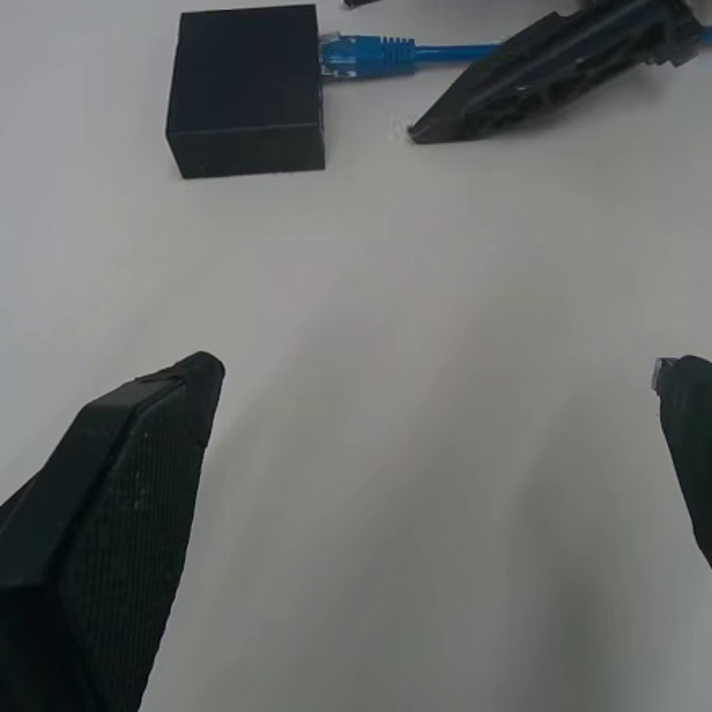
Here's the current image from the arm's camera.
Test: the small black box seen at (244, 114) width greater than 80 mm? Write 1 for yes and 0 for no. 0
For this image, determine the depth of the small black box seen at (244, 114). 7.1 in
